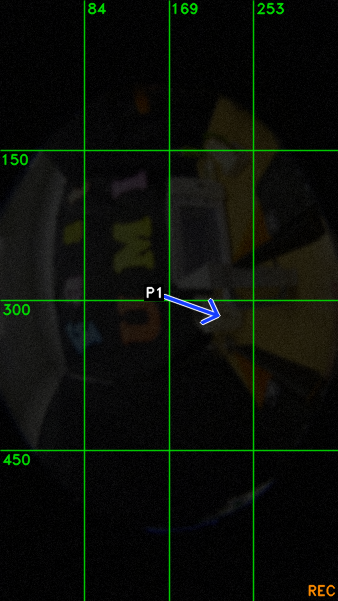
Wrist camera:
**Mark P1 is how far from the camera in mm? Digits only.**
452

